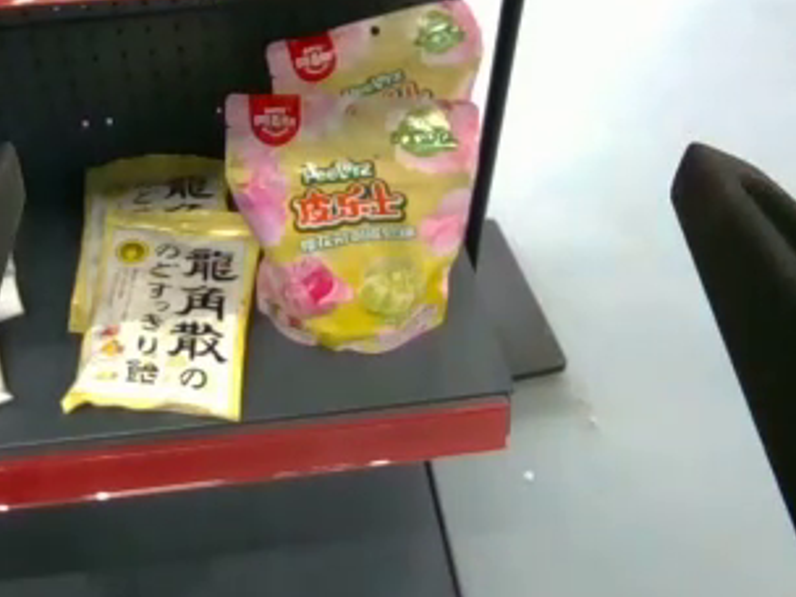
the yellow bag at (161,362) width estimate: 12.3 cm.
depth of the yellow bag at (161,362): 65.0 cm.
